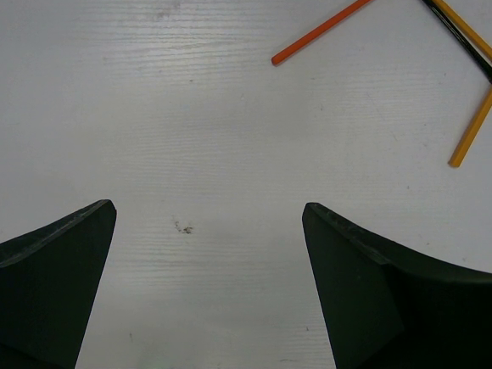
Question: Taking horizontal pixel position as a number rising toward the right, does the orange stick at (304,41) score higher than the black fork handle at (487,68)? Return JSON.
Answer: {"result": "no"}

Question: Seen through the back of a slide of this image, which side holds the black fork handle at (487,68), right or left? Return JSON.
Answer: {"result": "left"}

Question: Looking through the wrist camera, on which side of the gripper would you find the yellow stick at (464,27): left or right? Return JSON.
Answer: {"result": "right"}

Question: Sweeping sideways from the photo's centre, which direction gets you to the edge without ever passing the yellow stick at (464,27), left or right? Return JSON.
Answer: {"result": "left"}

